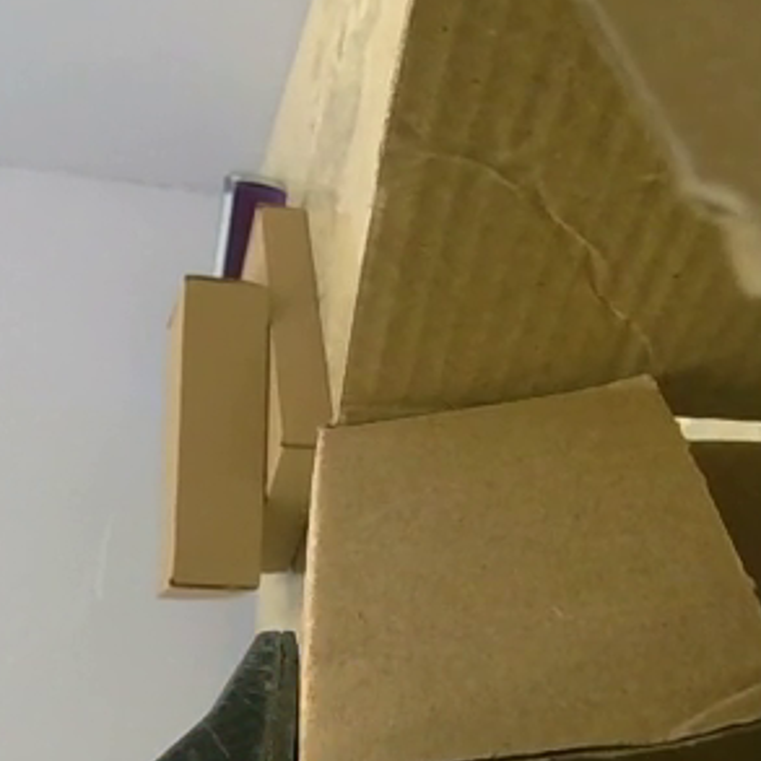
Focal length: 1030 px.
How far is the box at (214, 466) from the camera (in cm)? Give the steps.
Actual size ≈ 18.2 cm
Endpoints: (211, 594), (219, 282)
Size in the image = √((219 - 211)² + (594 - 282)²) = 312 px
Depth = focal length · actual size / size in the image = 1030 · 18.2 / 312 = 60.1 cm
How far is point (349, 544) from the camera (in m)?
0.107
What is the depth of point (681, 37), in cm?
9.3
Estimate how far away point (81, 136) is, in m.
0.826
